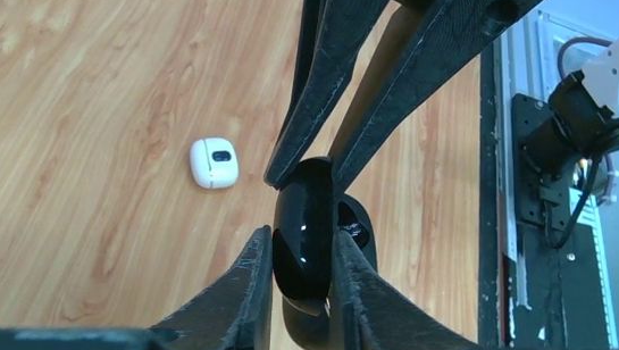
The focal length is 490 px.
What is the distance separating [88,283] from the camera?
416mm

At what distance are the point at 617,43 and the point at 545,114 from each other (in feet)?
0.68

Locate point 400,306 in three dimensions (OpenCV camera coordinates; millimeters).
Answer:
(17, 24, 90)

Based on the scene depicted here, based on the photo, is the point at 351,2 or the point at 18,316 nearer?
the point at 351,2

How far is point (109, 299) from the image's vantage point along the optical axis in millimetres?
414

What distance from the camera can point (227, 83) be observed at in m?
0.56

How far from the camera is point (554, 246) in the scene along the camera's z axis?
56.1 centimetres

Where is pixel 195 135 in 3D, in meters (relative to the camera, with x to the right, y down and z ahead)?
(-0.119, -0.041, 0.516)

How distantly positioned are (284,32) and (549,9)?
1.538ft

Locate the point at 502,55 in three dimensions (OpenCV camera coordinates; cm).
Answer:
(28.3, -17.6, 72.2)

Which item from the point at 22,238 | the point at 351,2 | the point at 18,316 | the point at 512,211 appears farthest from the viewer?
the point at 512,211

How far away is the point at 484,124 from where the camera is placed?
2.111 feet

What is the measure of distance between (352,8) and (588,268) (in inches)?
22.06

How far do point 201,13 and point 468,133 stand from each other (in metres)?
0.37

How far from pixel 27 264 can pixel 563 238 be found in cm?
55.1

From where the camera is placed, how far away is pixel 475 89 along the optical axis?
671mm

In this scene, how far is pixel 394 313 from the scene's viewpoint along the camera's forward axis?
86 mm

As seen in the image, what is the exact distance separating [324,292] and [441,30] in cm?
7.4

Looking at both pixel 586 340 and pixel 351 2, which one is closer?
pixel 351 2

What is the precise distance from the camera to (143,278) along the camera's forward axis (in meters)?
0.43

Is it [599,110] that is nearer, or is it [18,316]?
[18,316]

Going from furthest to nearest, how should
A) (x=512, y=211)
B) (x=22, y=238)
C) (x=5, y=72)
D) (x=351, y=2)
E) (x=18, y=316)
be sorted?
1. (x=512, y=211)
2. (x=5, y=72)
3. (x=22, y=238)
4. (x=18, y=316)
5. (x=351, y=2)

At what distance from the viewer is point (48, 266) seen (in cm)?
41.4
